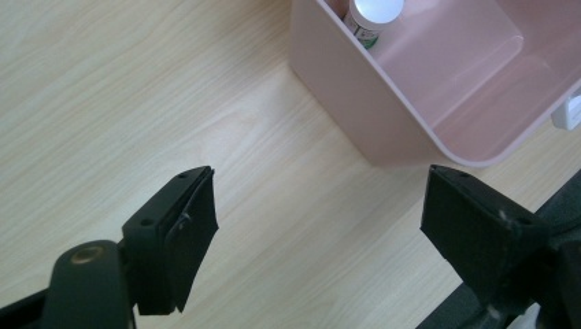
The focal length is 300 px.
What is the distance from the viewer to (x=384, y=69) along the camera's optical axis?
283 mm

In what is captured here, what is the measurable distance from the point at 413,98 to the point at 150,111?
0.244 m

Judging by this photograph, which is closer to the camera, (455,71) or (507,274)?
(507,274)

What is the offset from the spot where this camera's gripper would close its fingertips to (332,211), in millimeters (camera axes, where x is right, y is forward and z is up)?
(29, 160, -36)

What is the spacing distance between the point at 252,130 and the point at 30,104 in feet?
0.625

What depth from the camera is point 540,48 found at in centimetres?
26.9

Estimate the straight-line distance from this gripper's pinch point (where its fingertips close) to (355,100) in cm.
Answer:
10.5

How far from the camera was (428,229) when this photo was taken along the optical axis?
9.7cm

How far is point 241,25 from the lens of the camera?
27.3 centimetres

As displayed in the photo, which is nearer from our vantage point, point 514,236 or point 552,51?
point 514,236

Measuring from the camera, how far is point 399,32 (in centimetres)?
28.6

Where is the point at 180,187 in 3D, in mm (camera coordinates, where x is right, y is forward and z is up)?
(-30, 81, -6)

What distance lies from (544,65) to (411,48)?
0.105 meters

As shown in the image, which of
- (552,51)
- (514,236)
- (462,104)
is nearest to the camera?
(514,236)

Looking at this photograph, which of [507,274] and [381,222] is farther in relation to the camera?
[381,222]

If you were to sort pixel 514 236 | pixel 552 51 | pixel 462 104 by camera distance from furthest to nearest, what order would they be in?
pixel 462 104 > pixel 552 51 > pixel 514 236

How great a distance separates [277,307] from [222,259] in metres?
0.066

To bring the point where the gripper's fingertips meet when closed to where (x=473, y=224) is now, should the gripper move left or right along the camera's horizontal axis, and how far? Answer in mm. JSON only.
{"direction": "right", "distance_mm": 37}

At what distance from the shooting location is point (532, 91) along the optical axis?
0.645 ft

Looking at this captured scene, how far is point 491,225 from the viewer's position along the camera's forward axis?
0.070 metres

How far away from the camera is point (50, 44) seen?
0.842 feet

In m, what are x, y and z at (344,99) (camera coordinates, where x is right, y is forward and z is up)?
(0.039, 0.215, 0.047)

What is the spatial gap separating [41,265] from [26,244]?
0.021 meters

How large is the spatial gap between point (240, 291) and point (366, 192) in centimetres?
14.5

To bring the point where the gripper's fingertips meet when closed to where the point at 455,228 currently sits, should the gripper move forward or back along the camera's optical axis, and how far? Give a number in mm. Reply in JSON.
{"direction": "back", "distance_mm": 31}

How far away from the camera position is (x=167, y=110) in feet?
0.866

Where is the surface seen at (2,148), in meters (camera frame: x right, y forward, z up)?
(-0.244, 0.250, 0.014)
